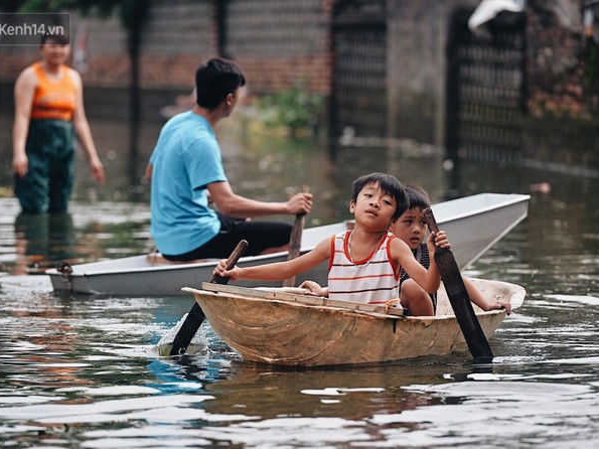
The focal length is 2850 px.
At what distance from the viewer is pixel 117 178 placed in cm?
3662

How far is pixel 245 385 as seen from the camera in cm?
1337

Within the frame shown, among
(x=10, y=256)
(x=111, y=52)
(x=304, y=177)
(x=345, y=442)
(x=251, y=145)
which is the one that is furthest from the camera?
(x=111, y=52)

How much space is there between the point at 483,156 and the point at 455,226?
2416cm

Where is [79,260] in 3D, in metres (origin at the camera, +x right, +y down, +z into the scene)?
(-1.73, 0.28, 22.35)

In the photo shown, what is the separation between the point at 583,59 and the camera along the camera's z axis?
3586 cm

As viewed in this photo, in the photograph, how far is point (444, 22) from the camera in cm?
4408

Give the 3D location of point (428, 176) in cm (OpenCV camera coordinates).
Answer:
(163, -60, 3605)

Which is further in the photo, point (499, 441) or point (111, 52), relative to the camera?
point (111, 52)

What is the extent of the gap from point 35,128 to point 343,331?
1354cm

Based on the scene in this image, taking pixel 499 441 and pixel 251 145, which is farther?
pixel 251 145

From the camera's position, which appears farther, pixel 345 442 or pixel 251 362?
pixel 251 362

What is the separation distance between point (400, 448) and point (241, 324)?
283 cm

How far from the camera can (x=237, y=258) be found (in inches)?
558

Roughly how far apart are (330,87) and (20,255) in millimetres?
30368

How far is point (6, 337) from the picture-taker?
15837 mm

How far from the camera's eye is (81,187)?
3418 centimetres

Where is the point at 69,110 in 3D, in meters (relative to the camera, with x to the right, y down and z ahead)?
(-2.18, -1.08, 27.06)

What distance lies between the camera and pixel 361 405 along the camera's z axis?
12.5 metres

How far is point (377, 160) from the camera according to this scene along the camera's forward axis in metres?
41.3

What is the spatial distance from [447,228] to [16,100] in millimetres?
8857

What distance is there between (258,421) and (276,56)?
45.5m

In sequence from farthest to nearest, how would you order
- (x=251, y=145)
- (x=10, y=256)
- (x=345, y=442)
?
(x=251, y=145) > (x=10, y=256) > (x=345, y=442)
